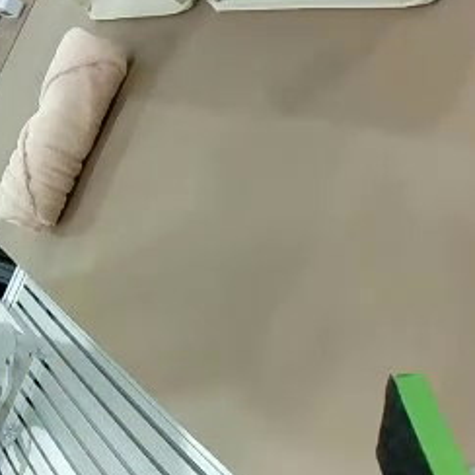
[request] how long is the cream towel @ (x=86, y=73)
[reply] Approx. 21.0 centimetres.
